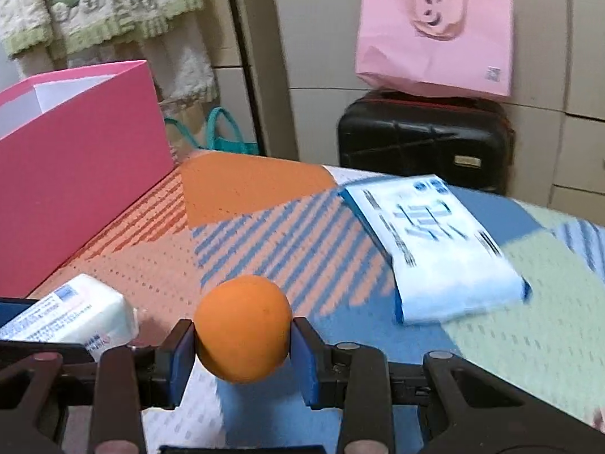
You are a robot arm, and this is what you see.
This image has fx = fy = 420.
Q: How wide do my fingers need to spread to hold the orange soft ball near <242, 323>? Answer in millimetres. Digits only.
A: 31
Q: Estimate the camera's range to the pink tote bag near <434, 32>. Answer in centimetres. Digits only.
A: 67.2
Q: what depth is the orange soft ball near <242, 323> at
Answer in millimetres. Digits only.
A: 132
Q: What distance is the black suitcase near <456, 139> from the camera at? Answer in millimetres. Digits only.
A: 677
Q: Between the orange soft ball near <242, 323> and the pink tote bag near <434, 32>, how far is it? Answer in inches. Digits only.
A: 30.4
